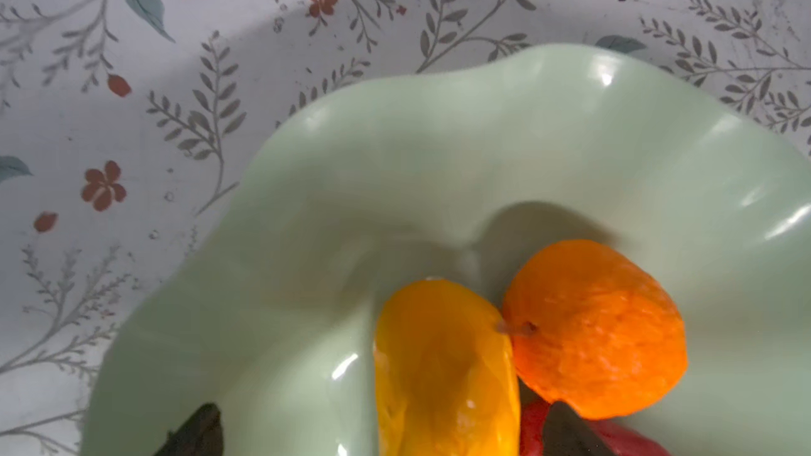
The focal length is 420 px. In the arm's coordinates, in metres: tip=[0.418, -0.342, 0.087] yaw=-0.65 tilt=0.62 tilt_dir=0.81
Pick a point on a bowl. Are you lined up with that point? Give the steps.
Bowl: pixel (756, 212)
Going straight down, the gripper lands at: (369, 389)
Gap right in the image ≈ 0.113 m
Gap up in the image ≈ 0.047 m
Image right, in the arm's axes = (cos(yaw), sin(yaw)) = (cos(-0.65), sin(-0.65)) = (0.796, -0.605)
Image up, in the arm's axes = (-sin(yaw), cos(yaw)) = (0.605, 0.796)
Move = gap right × image right + gap up × image up = 0.113 × (0.796, -0.605) + 0.047 × (0.605, 0.796) = (0.118, -0.031) m
Goal = tip + move = (0.418, -0.342) + (0.118, -0.031) = (0.536, -0.373) m
Distance to move = √(0.118² + (-0.031)²) = 0.122 m
Lined up (within 0.02 m)? 0.122 ≥ 0.02, so no
